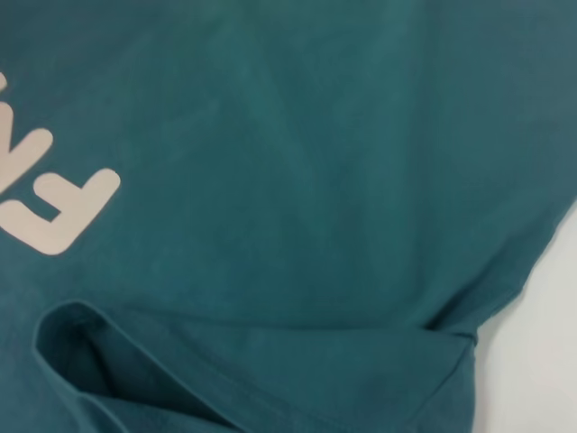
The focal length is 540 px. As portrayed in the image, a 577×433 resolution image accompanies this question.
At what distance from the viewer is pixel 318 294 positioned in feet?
0.781

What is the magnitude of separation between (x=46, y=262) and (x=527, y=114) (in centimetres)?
25.9

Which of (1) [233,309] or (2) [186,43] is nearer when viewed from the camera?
(1) [233,309]

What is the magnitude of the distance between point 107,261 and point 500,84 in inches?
9.18

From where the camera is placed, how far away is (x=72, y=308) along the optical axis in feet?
0.702

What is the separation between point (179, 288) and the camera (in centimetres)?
23.4

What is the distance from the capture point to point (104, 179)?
0.817 feet

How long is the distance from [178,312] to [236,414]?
1.92 inches

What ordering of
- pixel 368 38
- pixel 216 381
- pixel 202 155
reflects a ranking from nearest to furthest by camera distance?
pixel 216 381 < pixel 202 155 < pixel 368 38

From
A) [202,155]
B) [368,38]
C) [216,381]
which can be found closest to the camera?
[216,381]

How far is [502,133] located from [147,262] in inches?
7.85

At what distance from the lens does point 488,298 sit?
0.846 ft

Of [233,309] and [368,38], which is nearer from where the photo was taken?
[233,309]

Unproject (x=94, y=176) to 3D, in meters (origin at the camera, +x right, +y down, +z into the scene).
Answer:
(-0.090, -0.020, 0.249)

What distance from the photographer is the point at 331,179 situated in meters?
0.269

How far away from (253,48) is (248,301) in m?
0.140

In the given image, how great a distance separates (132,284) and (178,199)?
0.045 m

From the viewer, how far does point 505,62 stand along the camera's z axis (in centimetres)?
32.1

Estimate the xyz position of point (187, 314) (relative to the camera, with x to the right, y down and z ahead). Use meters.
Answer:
(-0.045, 0.040, 0.229)

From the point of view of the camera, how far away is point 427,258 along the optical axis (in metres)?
0.260

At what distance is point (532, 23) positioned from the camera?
338 mm

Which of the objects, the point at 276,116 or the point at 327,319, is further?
the point at 276,116

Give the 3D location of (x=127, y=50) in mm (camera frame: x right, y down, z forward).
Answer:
(-84, -86, 279)
